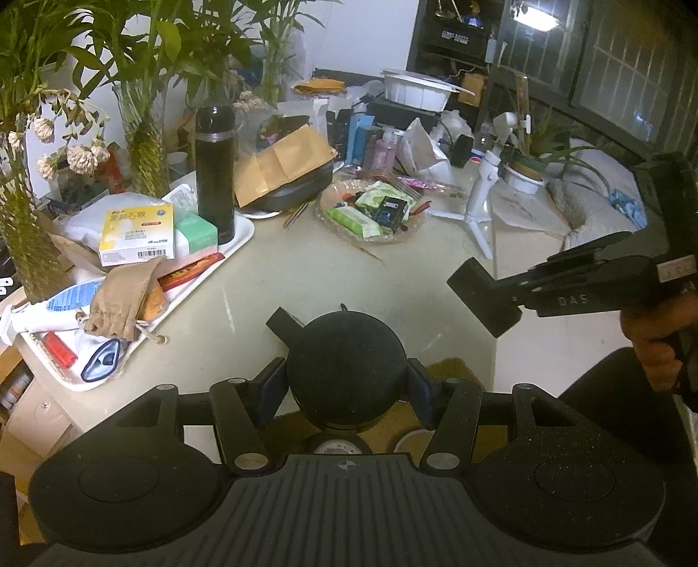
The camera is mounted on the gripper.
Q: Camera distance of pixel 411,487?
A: Pixel 411,487 sits about 0.053 meters away.
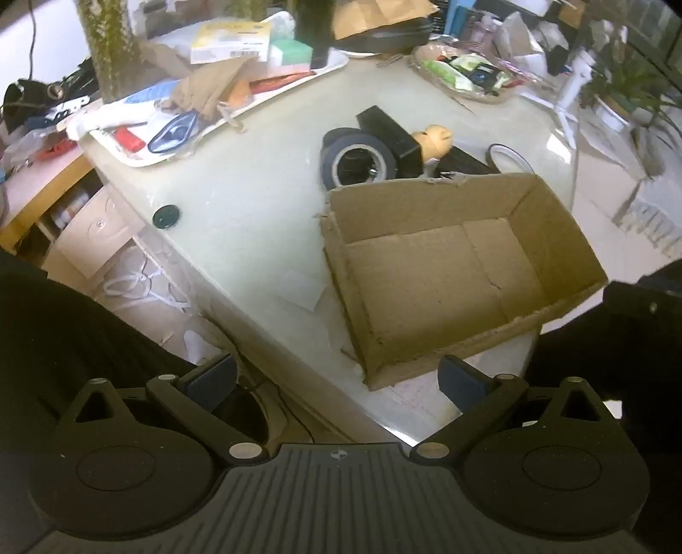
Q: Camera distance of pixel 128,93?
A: Pixel 128,93 sits about 0.347 meters away.
